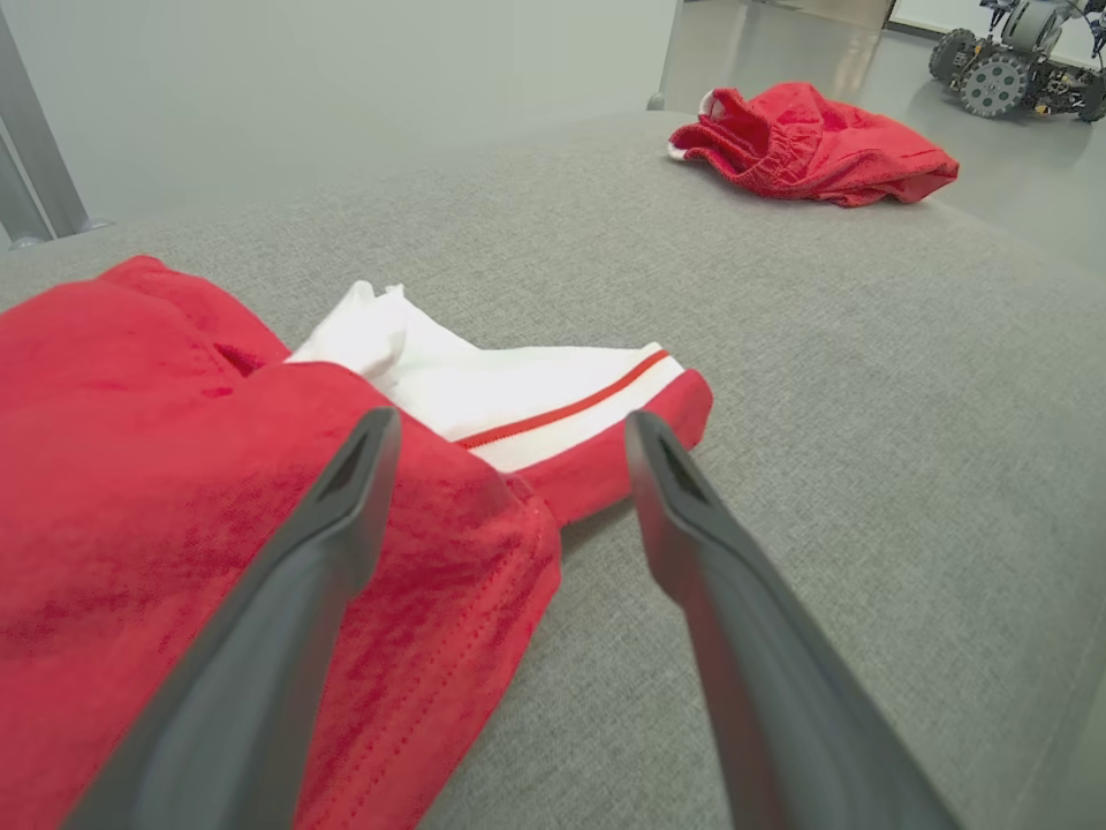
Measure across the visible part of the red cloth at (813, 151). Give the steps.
Physical size ≈ 17.8 cm
Opposite edges: (703, 104), (922, 198)
Size in the image = √((922 - 703)² + (198 - 104)²) = 238 px
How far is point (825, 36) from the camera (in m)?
3.296
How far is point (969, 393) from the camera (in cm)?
26.4
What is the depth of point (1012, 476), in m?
0.233
